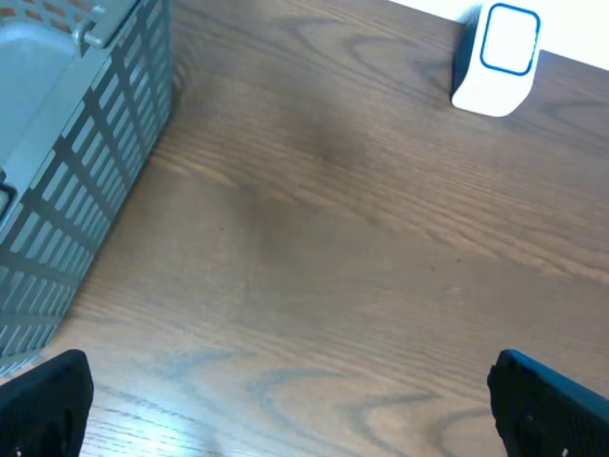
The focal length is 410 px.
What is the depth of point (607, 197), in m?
0.580
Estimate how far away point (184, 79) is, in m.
0.538
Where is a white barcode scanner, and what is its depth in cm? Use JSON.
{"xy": [500, 46], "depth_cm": 52.8}
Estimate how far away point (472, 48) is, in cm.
53.2
